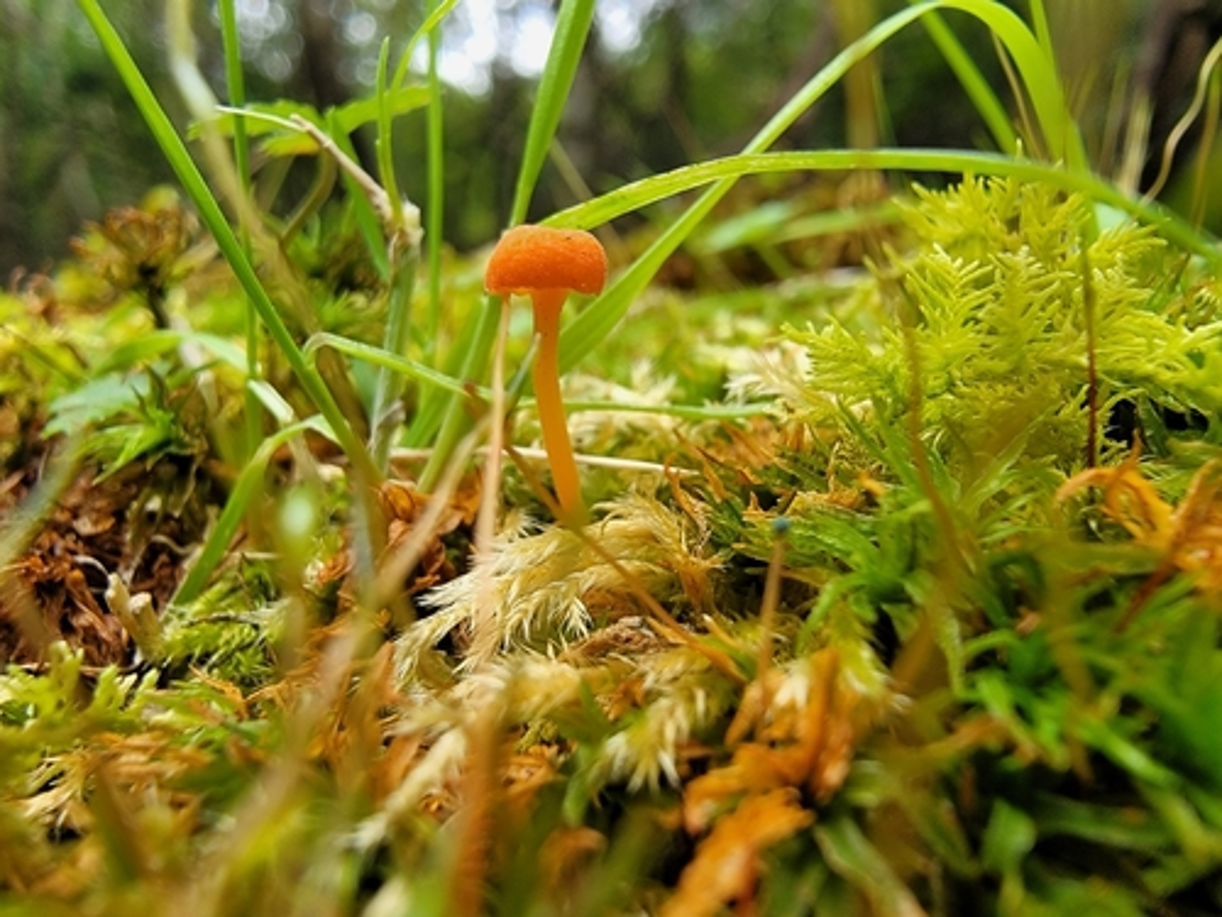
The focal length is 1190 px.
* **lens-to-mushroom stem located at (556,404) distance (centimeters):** 10.3
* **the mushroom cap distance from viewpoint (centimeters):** 9.5
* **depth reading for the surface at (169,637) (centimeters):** 10.6
